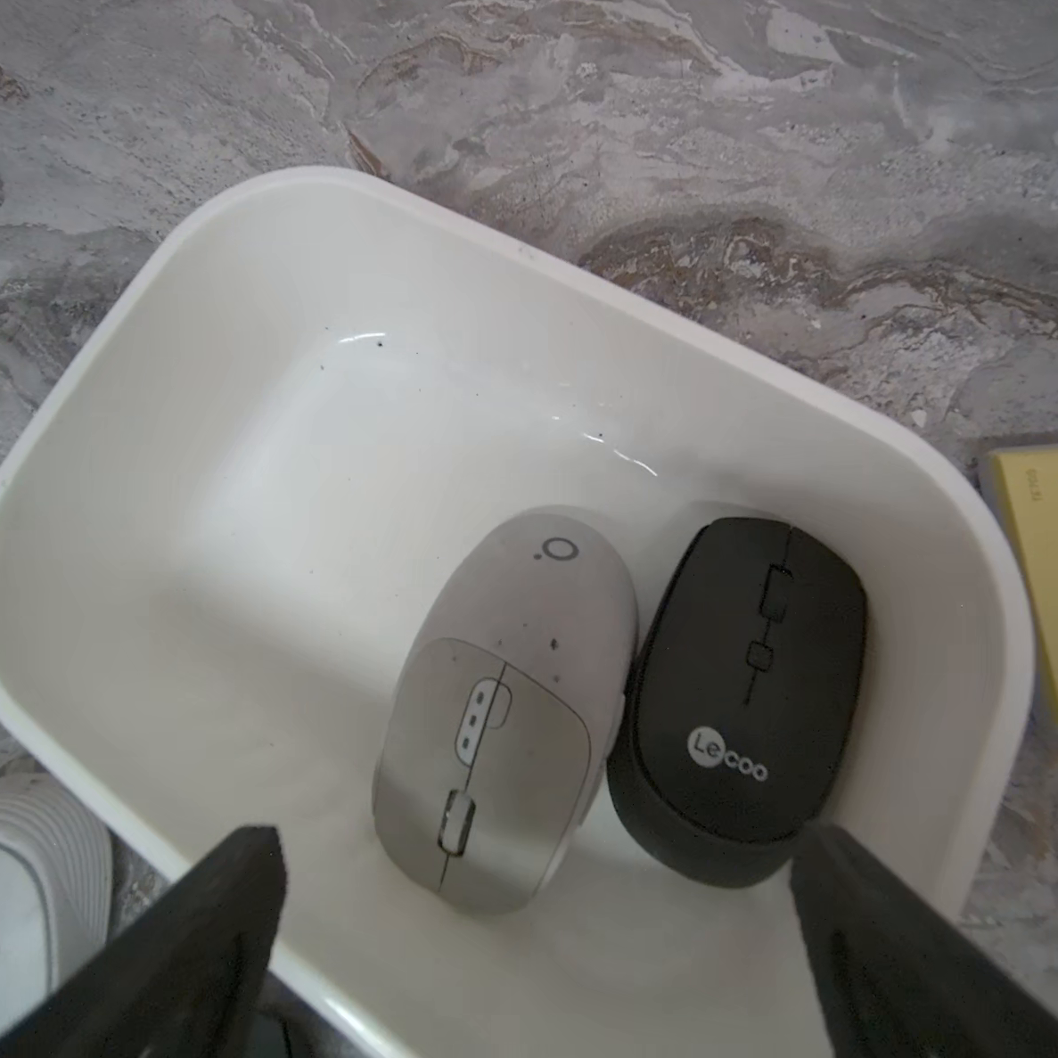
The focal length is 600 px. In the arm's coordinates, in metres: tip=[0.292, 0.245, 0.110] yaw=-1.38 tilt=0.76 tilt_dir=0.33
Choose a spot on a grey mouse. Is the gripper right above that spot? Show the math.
Grey mouse: at (508, 711)
Going straight down, the gripper lands at: (579, 798)
Gap right in the image ≈ -0.019 m
Gap up in the image ≈ 0.020 m
Image right, in the arm's axes = (cos(yaw), sin(yaw)) = (cos(-1.38), sin(-1.38)) = (0.190, -0.982)
Image up, in the arm's axes = (-sin(yaw), cos(yaw)) = (0.982, 0.190)
Move = gap right × image right + gap up × image up = -0.019 × (0.190, -0.982) + 0.020 × (0.982, 0.190) = (0.016, 0.022) m
Target = tip + move = (0.292, 0.245) + (0.016, 0.022) = (0.308, 0.267) m
Distance to move = √(0.016² + 0.022²) = 0.027 m
Lined up (within 0.02 m)? 0.027 ≥ 0.02, so no
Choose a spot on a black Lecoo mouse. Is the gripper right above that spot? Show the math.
Black Lecoo mouse: at (741, 703)
Going straight down, the gripper lands at: (579, 798)
Gap right in the image ≈ 0.044 m
Gap up in the image ≈ 0.022 m
Image right, in the arm's axes = (cos(yaw), sin(yaw)) = (cos(-1.38), sin(-1.38)) = (0.190, -0.982)
Image up, in the arm's axes = (-sin(yaw), cos(yaw)) = (0.982, 0.190)
Move = gap right × image right + gap up × image up = 0.044 × (0.190, -0.982) + 0.022 × (0.982, 0.190) = (0.030, -0.039) m
Target = tip + move = (0.292, 0.245) + (0.030, -0.039) = (0.322, 0.206) m
Distance to move = √(0.030² + (-0.039)²) = 0.049 m
Lined up (within 0.02 m)? 0.049 ≥ 0.02, so no
